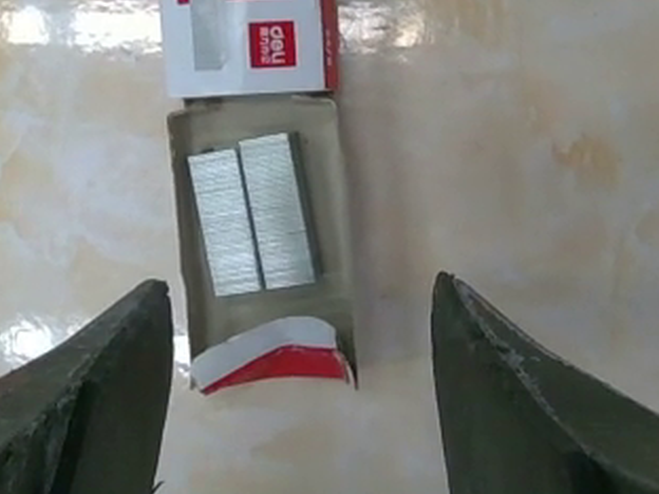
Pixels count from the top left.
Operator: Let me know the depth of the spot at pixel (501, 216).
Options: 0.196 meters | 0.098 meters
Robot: 0.196 meters
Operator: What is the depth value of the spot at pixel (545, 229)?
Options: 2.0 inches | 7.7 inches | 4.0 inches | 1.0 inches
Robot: 7.7 inches
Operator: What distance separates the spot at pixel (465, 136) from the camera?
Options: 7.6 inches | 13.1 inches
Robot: 7.6 inches
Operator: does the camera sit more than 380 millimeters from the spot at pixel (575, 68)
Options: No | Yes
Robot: No
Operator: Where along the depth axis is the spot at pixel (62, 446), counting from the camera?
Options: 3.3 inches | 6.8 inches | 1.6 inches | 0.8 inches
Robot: 3.3 inches
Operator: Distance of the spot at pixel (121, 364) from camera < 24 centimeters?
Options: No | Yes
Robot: Yes
